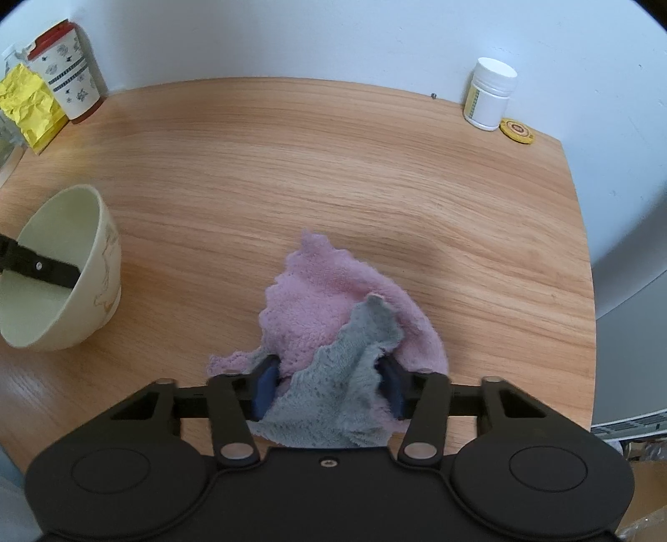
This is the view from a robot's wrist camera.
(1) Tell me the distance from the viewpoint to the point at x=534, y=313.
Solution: about 7.0 inches
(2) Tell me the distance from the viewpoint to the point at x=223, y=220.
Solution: about 8.5 inches
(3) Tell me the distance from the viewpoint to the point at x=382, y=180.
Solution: about 8.9 inches
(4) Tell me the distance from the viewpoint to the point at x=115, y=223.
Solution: about 8.7 inches
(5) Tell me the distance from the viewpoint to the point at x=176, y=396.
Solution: about 3.1 inches
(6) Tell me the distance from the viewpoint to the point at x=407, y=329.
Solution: about 5.2 inches
